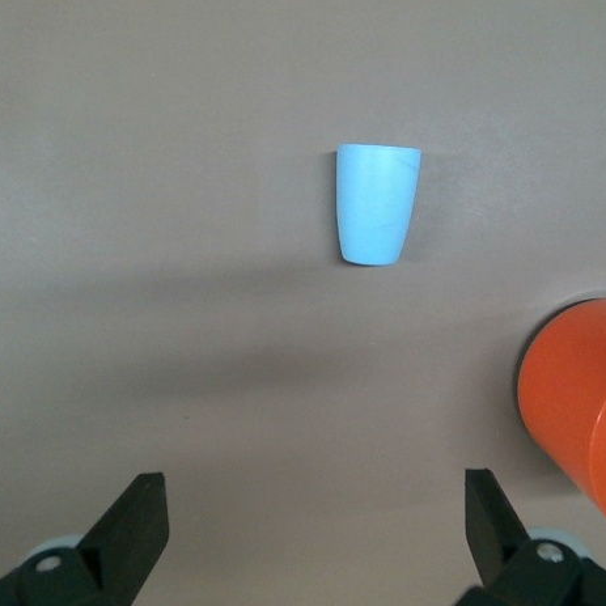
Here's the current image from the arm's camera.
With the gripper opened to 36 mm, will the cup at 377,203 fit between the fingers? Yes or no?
No.
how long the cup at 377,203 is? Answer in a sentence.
I'd guess 107 mm.
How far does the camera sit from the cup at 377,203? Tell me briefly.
About 445 mm from the camera.
